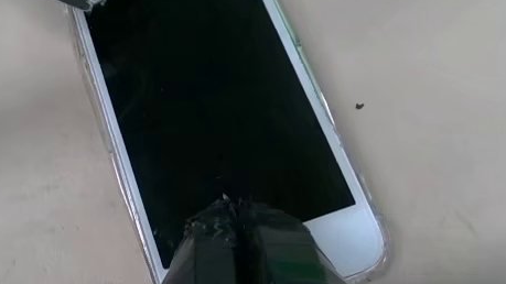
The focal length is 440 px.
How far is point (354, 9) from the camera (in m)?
0.141
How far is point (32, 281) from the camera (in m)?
0.121
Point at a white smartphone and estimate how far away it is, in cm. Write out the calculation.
Position in the image: (212, 110)
Edge pixels: (108, 147), (311, 75)
Span in pixels = sqrt((311 - 108)**2 + (147 - 75)**2) = 215 px
Physical span ~ 6.3 cm
Depth = focal length * physical span / span in pixels = 440 * 6.3 / 215 = 12.9 cm
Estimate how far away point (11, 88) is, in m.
0.138
